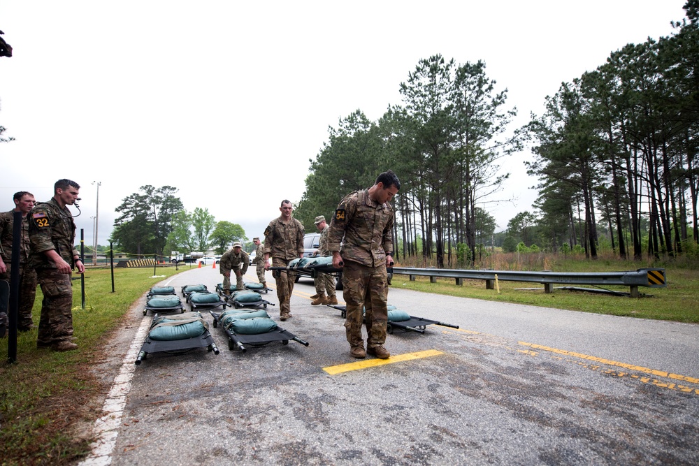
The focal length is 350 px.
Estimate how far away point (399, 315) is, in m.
5.227
